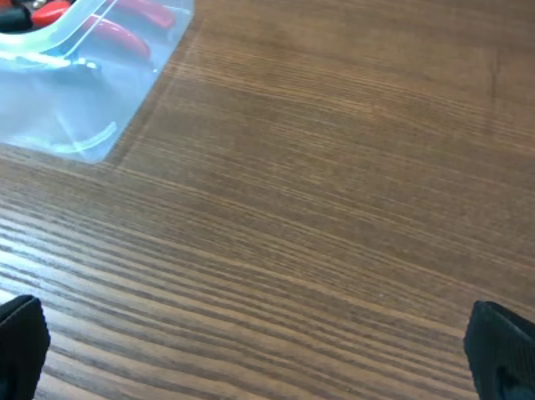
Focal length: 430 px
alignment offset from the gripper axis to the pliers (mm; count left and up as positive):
178, 42
